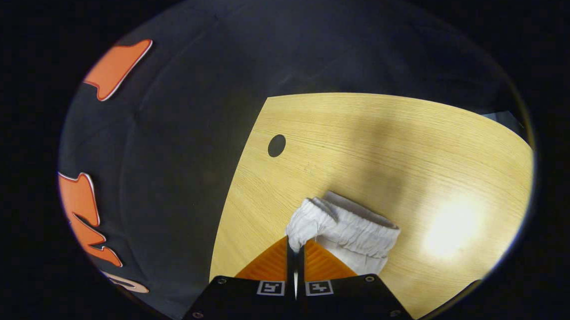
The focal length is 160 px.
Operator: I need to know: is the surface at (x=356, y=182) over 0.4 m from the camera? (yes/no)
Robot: No
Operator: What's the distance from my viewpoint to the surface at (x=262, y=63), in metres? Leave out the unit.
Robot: 0.347
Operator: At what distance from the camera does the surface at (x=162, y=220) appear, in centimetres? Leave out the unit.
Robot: 28.1
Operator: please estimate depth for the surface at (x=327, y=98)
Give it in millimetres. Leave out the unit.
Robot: 302
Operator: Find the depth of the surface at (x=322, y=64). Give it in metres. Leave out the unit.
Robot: 0.429
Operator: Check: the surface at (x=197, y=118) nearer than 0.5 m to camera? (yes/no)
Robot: Yes
